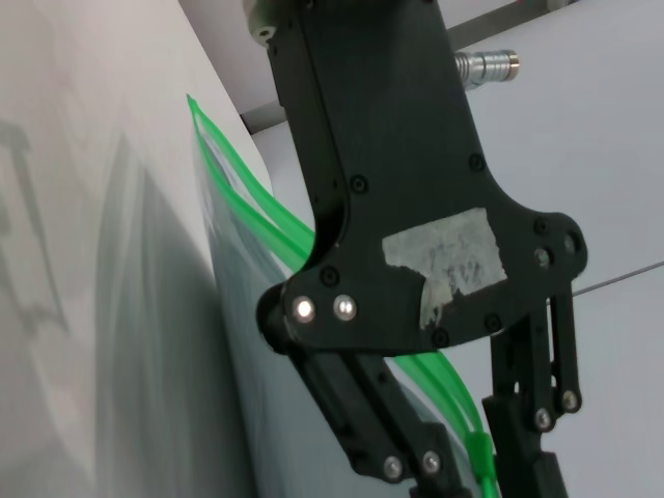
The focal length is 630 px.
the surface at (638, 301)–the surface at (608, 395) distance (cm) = 8.8
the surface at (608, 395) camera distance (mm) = 507
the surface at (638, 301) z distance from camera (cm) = 53.6
